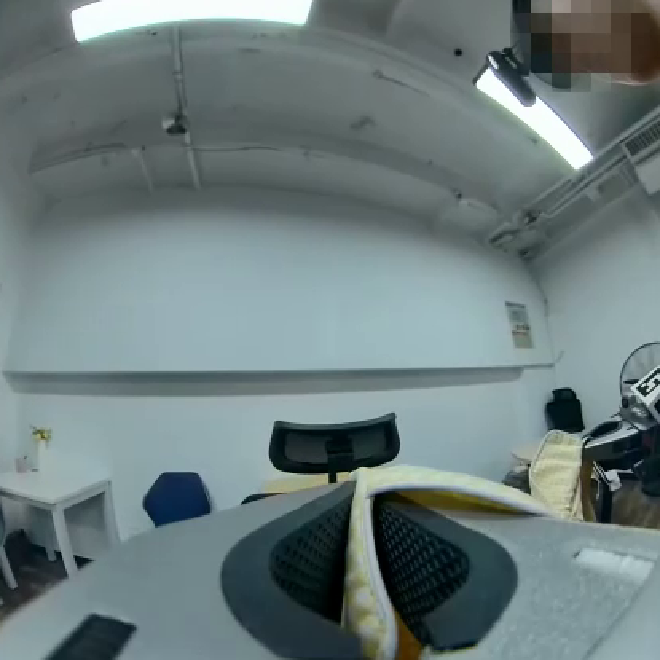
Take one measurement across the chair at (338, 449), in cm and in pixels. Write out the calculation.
True size ≈ 34.5 cm
Edges: (270, 454), (398, 445)
Size in the image = sqrt((398 - 270)^2 + (454 - 445)^2) = 128 px
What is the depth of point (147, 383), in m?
1.359
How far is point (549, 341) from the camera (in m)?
2.690
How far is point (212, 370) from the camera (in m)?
1.435
